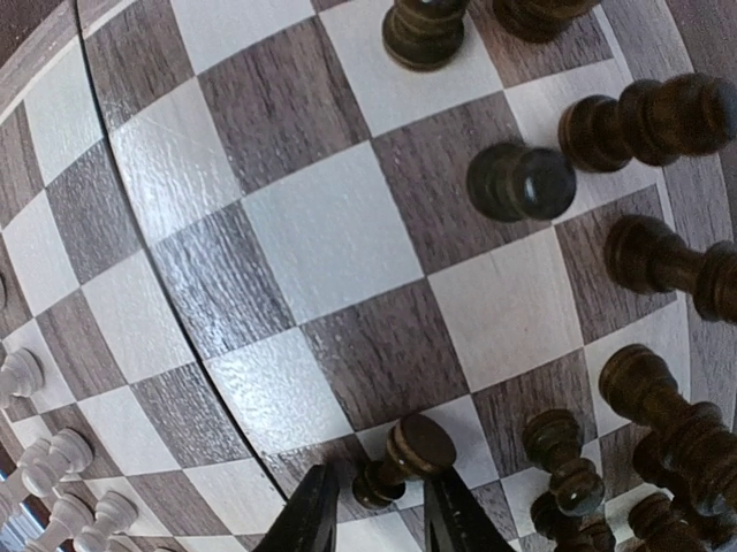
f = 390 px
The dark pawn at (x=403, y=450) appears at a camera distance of three inches.
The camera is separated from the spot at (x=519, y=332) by three inches.
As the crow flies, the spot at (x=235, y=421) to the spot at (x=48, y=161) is four inches.
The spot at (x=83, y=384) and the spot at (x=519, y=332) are five inches apart.
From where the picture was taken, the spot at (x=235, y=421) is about four inches away.
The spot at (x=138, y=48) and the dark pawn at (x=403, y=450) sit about four inches from each other.
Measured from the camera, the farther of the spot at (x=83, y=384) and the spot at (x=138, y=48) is the spot at (x=83, y=384).
